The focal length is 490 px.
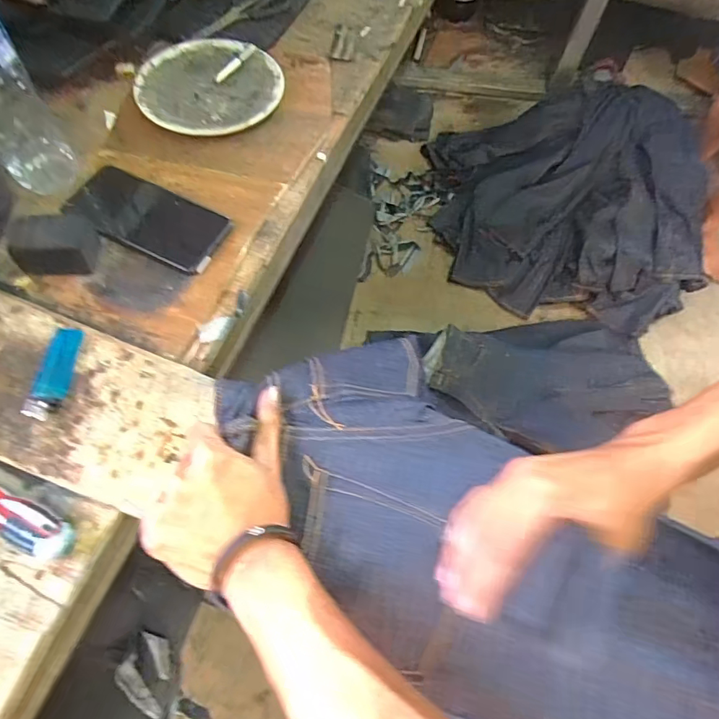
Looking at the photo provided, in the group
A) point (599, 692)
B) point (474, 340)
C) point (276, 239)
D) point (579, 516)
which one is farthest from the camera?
point (474, 340)

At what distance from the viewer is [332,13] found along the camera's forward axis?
71.1cm

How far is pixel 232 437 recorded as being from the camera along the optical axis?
364 millimetres

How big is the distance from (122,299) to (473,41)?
222.7 centimetres

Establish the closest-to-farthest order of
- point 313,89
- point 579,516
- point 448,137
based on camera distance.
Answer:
point 579,516 < point 313,89 < point 448,137

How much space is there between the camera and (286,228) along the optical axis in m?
0.532

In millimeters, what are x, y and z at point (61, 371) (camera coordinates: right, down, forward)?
(-256, 10, 418)

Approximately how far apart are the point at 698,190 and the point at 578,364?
725mm

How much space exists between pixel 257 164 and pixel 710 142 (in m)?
1.656

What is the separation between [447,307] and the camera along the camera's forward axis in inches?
58.53

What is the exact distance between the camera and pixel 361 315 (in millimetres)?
1449

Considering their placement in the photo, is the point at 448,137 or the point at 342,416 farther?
the point at 448,137

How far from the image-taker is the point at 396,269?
152.3 cm

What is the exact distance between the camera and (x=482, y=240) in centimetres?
152.7

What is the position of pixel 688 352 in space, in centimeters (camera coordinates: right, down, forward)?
(102.3, -2.2, 150.7)

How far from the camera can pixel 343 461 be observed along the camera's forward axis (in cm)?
39.1

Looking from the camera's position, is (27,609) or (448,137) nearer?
(27,609)

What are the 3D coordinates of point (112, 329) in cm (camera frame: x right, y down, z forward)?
(-23.2, -2.8, 45.6)

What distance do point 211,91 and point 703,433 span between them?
0.627 meters

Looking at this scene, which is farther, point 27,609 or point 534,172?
point 534,172

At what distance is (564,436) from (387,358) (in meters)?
0.850

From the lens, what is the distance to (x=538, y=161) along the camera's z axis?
161.3 centimetres

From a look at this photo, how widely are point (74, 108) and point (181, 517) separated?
531 mm
